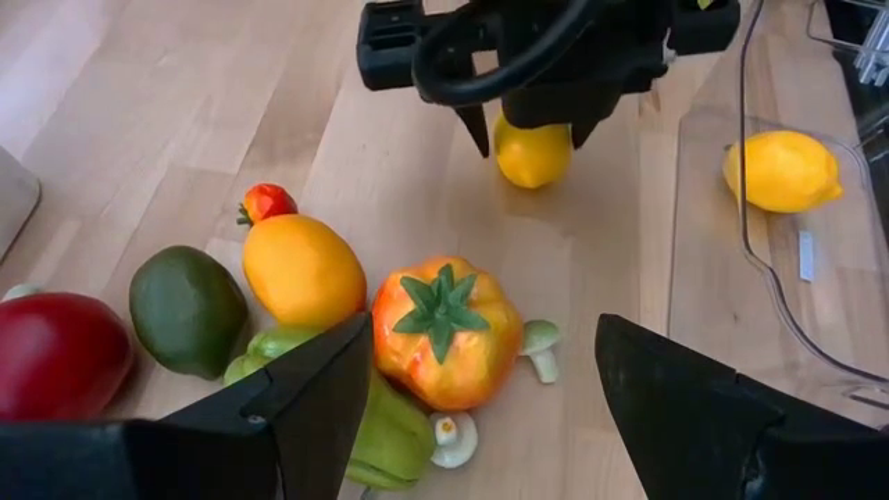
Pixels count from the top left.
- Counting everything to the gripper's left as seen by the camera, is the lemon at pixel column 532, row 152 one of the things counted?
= no
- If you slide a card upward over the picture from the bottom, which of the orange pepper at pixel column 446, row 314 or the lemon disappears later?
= the lemon
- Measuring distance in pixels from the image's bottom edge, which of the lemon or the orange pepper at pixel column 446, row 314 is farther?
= the lemon
